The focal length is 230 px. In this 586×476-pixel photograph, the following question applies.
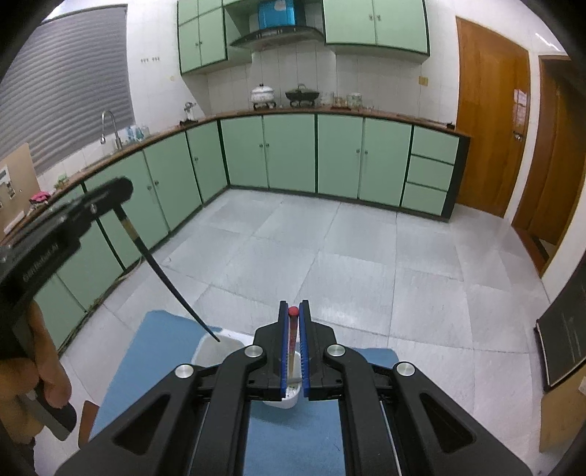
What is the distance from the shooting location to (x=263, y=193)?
212.4 cm

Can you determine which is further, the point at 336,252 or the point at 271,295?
the point at 336,252

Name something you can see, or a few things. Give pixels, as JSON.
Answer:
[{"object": "red-capped chopstick", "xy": [292, 331]}]

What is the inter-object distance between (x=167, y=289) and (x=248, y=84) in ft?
7.258

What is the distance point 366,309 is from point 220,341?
35.83 inches

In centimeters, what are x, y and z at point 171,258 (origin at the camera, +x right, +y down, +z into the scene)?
(-86.5, 6.9, 142.5)

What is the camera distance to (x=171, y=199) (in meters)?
1.555

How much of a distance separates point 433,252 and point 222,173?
6.578 ft

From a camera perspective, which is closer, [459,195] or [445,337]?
[445,337]

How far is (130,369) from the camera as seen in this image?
346 millimetres

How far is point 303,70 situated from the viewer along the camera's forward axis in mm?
1701

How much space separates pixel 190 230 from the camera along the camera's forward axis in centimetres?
169.8

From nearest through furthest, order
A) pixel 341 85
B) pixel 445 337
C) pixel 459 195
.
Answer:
pixel 445 337, pixel 341 85, pixel 459 195

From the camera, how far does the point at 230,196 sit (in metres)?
2.126

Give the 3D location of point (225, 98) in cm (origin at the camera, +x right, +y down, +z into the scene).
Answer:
(-80.3, -178.1, 213.3)

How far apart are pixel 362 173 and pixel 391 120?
19.85 inches

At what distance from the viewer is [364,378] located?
0.210 feet

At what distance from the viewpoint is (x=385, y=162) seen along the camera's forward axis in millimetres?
1550
